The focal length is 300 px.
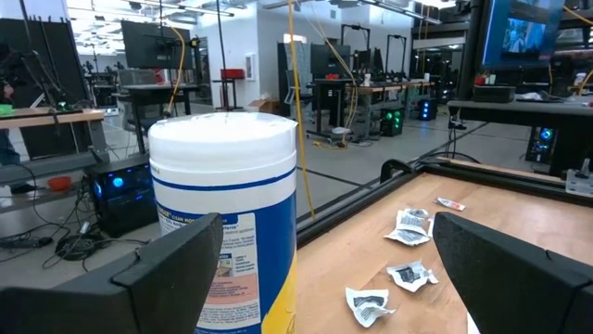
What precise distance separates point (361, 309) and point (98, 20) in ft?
17.943

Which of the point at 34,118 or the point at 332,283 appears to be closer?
the point at 332,283

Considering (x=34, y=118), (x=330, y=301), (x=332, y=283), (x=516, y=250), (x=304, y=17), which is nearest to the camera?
(x=516, y=250)

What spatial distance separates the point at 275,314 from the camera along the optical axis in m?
0.230

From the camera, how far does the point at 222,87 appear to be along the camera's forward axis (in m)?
5.719

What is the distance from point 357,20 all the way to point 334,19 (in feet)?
1.497

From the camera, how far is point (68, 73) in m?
2.476

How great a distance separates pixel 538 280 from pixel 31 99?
10.169 ft

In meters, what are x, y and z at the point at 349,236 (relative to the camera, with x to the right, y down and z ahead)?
(0.079, 0.103, 0.467)

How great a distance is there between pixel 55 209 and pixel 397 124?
4.553 meters

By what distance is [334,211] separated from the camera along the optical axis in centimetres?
51.4

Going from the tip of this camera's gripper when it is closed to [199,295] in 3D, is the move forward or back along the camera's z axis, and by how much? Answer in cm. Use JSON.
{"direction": "back", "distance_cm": 2.1}

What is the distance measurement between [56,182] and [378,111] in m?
4.343

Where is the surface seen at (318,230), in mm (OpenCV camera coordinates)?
(30, 94, 465)

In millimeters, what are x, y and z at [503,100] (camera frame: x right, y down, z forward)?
(693, -234, 1005)

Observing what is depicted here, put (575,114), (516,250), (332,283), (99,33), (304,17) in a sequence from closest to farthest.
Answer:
(516,250) < (332,283) < (575,114) < (99,33) < (304,17)

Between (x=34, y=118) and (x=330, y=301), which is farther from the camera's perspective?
(x=34, y=118)

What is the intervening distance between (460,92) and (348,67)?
356.8 cm

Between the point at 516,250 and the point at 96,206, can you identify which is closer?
the point at 516,250

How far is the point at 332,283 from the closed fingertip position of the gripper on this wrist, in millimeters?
282

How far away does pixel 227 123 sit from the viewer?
208mm

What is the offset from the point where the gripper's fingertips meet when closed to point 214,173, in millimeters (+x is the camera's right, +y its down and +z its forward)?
(-60, -17, 68)

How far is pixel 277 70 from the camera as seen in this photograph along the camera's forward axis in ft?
20.208

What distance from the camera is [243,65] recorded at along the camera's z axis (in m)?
5.929

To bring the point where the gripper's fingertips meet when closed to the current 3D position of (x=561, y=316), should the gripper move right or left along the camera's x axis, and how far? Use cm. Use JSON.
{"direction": "right", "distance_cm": 4.3}

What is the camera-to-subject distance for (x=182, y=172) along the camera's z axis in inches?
7.09

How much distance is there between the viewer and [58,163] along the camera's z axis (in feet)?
6.214
